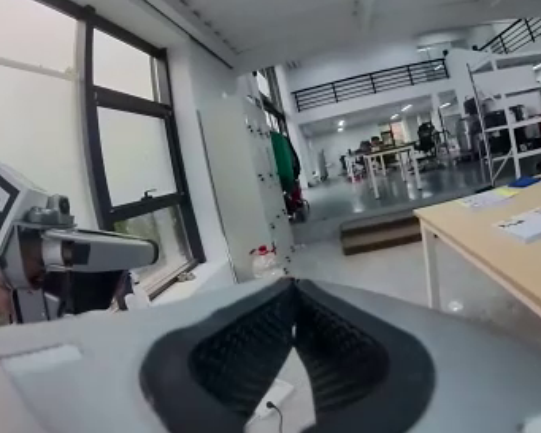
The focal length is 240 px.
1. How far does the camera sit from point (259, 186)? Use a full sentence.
Relative to the camera, point (259, 186) sits at a depth of 2.10 m.
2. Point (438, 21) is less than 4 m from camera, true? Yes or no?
yes
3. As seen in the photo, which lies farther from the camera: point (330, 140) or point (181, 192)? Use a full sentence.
Between point (181, 192) and point (330, 140), the one that lies farther from the camera is point (330, 140).
